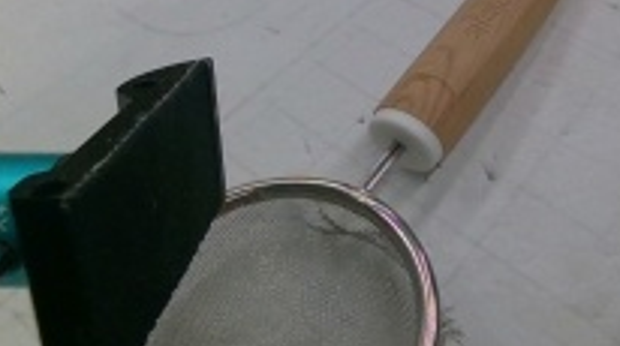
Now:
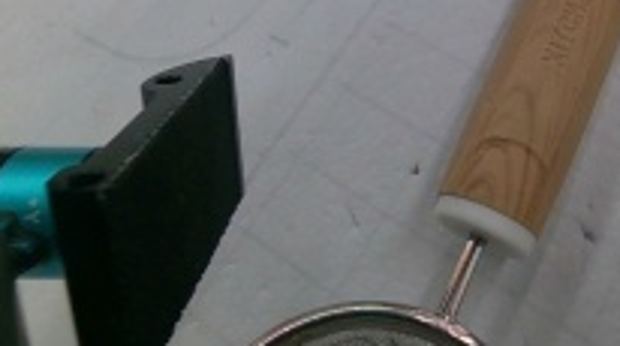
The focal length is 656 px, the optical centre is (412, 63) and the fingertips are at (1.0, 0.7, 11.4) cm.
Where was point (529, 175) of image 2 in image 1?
[442, 99]
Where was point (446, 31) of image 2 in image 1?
[401, 35]
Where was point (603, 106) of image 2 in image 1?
[513, 91]
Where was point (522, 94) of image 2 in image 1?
[445, 51]
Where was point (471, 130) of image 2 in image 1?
[404, 77]
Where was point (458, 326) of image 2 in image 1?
[371, 195]
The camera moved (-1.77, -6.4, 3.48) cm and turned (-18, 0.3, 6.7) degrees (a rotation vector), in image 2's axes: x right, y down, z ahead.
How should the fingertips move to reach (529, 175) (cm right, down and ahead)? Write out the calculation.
Same point in image 1: (442, 99)
Lens distortion: small
With the camera's turn undone = (442, 99) rotated by (18, -0.3, -6.7) degrees = (431, -114)
Shift in y = -114 - 175 = -289 px
Pixels from centre = -114 - 63 = -177 px
Depth = (focal length × move down - pixels from centre × move ahead) / shift = (656 × (-6.4) - (-177) × 3.48) / (-289) = (-4198.4 - (-615.96)) / (-289) = -3582.44 / (-289) = 12.4 cm
Right of the camera = (x - centre x) × depth / focal length = (529 - 412) × 12.4 / 656 = 2.2 cm
Down from the camera = (y - centre y) × depth / focal length = (175 - 63) × 12.4 / 656 = 2.1 cm
From the fingertips = (right, down, depth) - fingertips = (2.2, 2.1, 12.4) - (1.0, 0.7, 11.4) = (1.2, 1.4, 1.0) cm
Is that point where the fingertips would close? maybe
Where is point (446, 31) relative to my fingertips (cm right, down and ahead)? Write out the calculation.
Same point in image 1: (401, 35)
Lens distortion: small
With the camera's turn undone = (401, 35) rotated by (18, -0.3, -6.7) degrees = (381, -179)
Shift in y = -179 - 31 = -210 px
Pixels from centre = -179 - 63 = -242 px
Depth = (focal length × move down - pixels from centre × move ahead) / shift = (656 × (-6.4) - (-242) × 3.48) / (-210) = (-4198.4 - (-842.16)) / (-210) = -3356.24 / (-210) = 16.0 cm
Right of the camera = (x - centre x) × depth / focal length = (446 - 412) × 16.0 / 656 = 0.8 cm
Down from the camera = (y - centre y) × depth / focal length = (31 - 63) × 16.0 / 656 = -0.8 cm
From the fingertips = (right, down, depth) - fingertips = (0.8, -0.8, 16.0) - (1.0, 0.7, 11.4) = (-0.2, -1.5, 4.6) cm
Is that point where the fingertips would close? no
